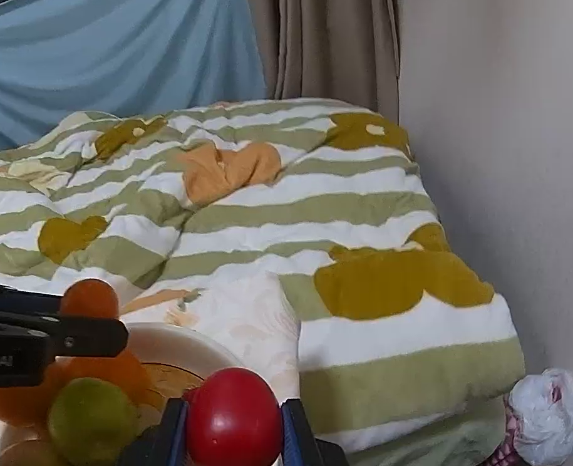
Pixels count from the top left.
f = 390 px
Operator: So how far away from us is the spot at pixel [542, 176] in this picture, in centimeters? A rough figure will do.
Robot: 56 cm or so.
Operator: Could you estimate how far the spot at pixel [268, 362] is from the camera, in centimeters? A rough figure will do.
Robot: Roughly 26 cm from the viewpoint.
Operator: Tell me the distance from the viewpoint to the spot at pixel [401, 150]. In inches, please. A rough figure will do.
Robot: The spot at pixel [401, 150] sits about 35 in away.
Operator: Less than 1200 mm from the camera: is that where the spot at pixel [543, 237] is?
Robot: Yes.
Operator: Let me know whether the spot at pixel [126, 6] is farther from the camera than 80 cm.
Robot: Yes.
